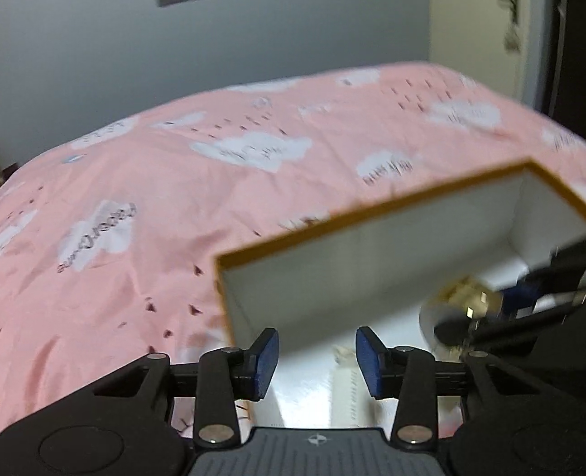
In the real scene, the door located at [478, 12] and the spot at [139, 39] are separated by 2.08 metres, point to point.
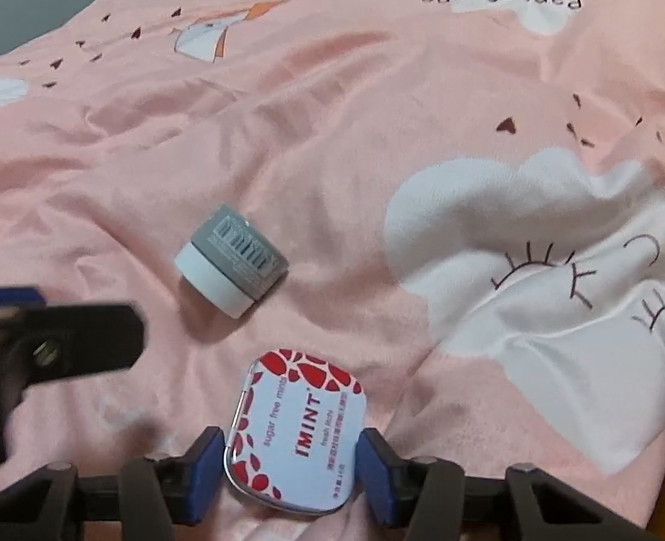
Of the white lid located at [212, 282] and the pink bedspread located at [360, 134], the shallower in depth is the white lid.
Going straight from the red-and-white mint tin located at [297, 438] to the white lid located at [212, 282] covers 0.08 metres.
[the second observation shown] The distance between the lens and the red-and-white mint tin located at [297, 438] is 0.13 metres.
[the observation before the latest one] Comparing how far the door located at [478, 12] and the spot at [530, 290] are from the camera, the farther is the door located at [478, 12].
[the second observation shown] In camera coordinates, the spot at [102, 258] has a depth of 0.20 metres.
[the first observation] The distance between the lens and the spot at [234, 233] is 0.44 metres.
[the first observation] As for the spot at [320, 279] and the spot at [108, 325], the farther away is the spot at [108, 325].
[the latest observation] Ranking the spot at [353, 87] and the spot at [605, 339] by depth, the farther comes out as the spot at [353, 87].
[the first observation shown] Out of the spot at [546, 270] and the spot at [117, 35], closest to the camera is the spot at [546, 270].
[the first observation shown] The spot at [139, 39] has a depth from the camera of 1.49 metres.
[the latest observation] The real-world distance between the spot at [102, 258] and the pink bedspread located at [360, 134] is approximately 0.14 metres.
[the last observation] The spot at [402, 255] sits 0.19 metres from the camera.
